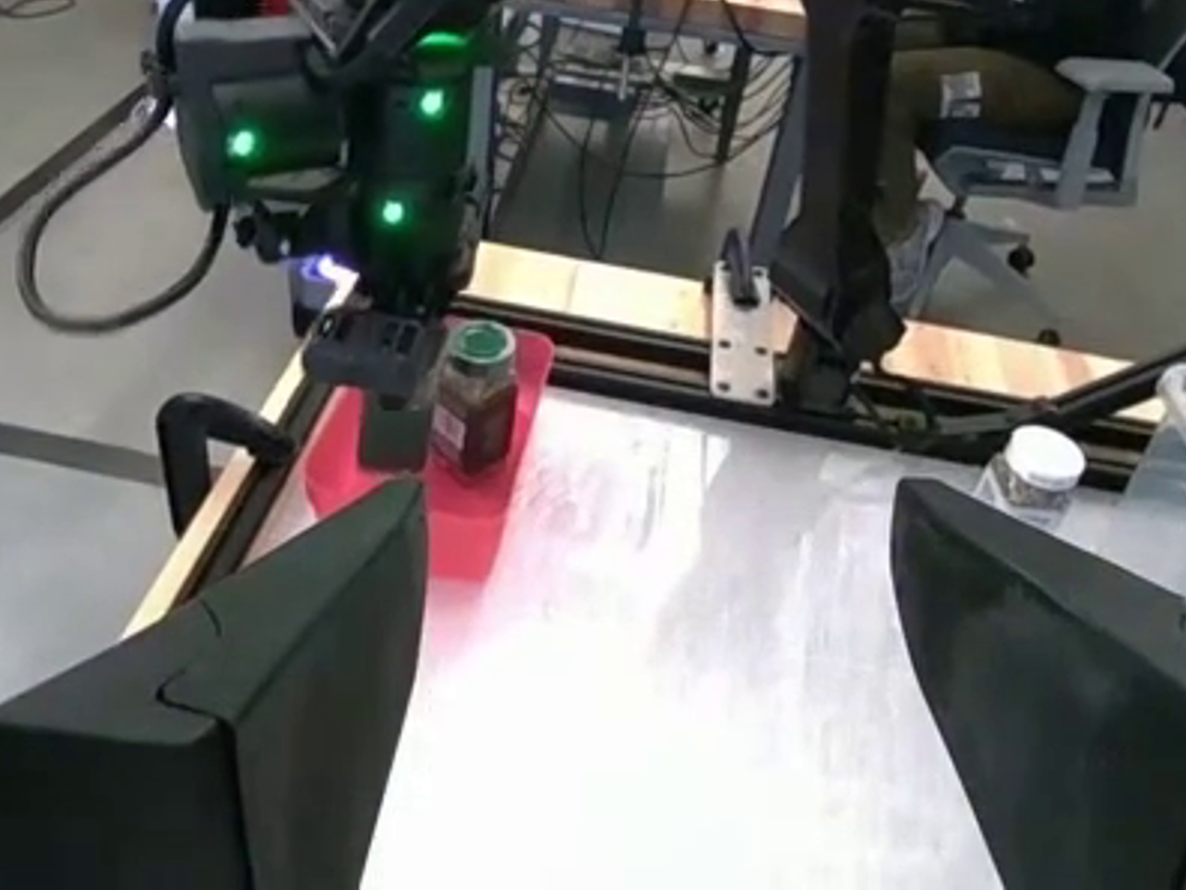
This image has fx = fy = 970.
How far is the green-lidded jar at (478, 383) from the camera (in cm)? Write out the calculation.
Physical span ≈ 10.2 cm
Opposite edges: (467, 474), (486, 323)
Apparent span = sqrt((486 - 467)^2 + (474 - 323)^2) = 152 px
Depth = focal length * physical span / apparent span = 970 * 10.2 / 152 = 65.1 cm
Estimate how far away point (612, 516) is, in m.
0.67
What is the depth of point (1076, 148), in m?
2.00
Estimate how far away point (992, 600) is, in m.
0.09
